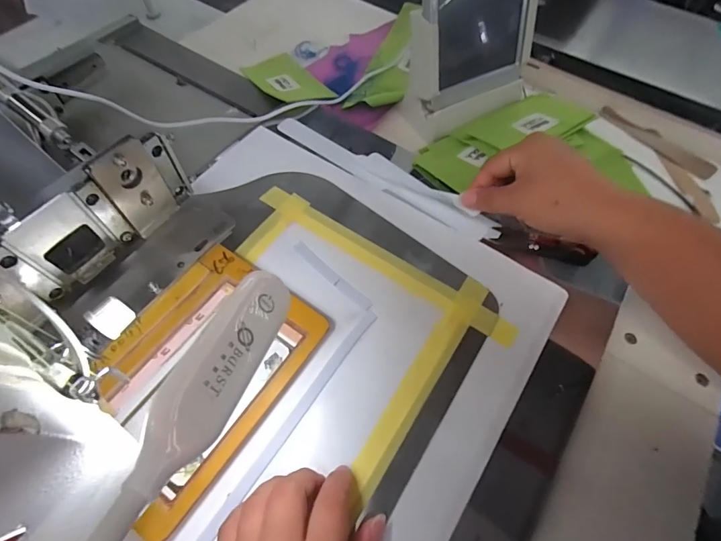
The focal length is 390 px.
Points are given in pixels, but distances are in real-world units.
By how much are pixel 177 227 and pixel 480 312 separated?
30.2 cm

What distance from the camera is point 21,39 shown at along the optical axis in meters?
0.685

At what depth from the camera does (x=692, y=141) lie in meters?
0.536

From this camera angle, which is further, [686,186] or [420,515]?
[686,186]

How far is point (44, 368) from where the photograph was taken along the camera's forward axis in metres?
0.179

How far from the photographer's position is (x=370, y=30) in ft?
2.062

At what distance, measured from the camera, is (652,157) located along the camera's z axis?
51.6 cm

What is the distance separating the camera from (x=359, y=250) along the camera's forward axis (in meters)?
0.399

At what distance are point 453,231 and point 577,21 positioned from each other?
1620 mm

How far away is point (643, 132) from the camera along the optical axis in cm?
53.0

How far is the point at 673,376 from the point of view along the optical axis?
36.7cm

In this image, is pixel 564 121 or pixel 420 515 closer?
pixel 420 515

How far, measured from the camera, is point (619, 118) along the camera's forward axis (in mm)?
551

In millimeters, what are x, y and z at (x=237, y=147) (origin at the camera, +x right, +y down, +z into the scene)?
(-146, -146, 461)

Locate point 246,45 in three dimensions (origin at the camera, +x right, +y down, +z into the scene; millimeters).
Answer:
(-173, -341, 590)

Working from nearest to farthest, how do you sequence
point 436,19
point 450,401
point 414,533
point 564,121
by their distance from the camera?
1. point 414,533
2. point 450,401
3. point 436,19
4. point 564,121

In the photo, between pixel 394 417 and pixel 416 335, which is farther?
pixel 416 335

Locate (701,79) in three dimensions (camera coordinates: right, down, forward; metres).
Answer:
(1.197, -0.671, 1.364)

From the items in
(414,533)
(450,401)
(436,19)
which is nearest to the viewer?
(414,533)

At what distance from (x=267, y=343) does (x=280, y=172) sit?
12.14 inches

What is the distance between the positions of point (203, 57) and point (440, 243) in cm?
44.8

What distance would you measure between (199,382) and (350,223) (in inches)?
11.47

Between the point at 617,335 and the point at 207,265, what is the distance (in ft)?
1.314
